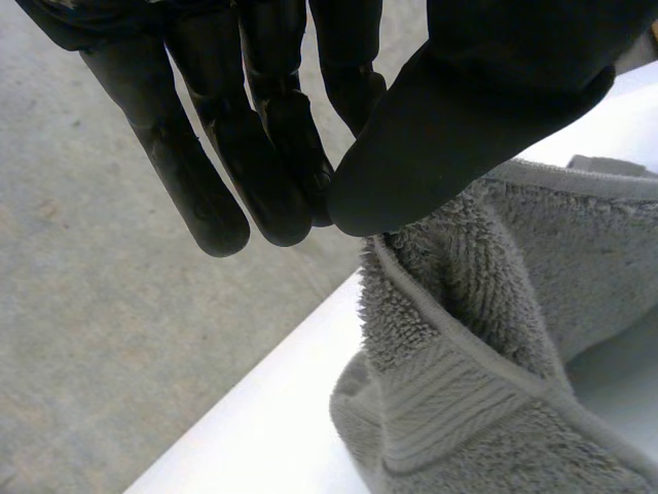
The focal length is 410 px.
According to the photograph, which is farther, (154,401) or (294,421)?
(154,401)

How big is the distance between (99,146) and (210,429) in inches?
18.84

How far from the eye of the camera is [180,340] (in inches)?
26.70

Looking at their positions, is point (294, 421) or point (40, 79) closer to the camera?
point (294, 421)

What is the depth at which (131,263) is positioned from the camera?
64.9 centimetres

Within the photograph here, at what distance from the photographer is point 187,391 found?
0.683m

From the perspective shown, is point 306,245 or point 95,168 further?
point 306,245

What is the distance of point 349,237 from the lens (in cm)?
79.4

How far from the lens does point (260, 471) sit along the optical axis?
0.456 meters

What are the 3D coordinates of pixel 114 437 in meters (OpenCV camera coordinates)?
(-0.345, 0.300, 0.641)

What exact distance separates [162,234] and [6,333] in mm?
261

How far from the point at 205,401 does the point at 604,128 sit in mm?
773

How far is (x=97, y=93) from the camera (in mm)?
630

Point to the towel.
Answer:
(494, 340)

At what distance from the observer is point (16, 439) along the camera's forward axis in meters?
0.593

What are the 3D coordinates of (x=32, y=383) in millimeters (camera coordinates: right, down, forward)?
(-447, 199, 600)

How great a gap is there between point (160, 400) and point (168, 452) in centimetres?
8.4

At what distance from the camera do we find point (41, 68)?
601mm
